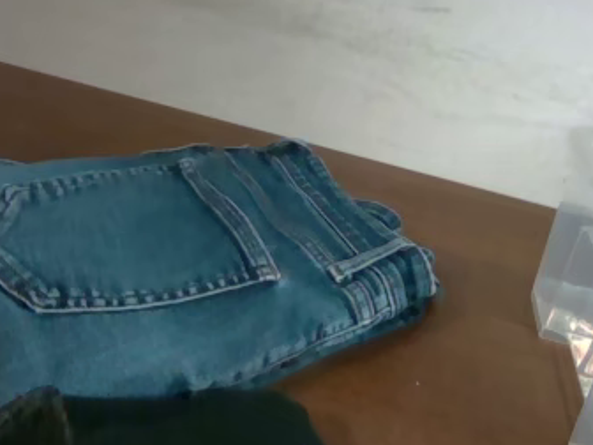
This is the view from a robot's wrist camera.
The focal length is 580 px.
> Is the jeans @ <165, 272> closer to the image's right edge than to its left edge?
no
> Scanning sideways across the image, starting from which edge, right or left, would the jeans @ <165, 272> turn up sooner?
left
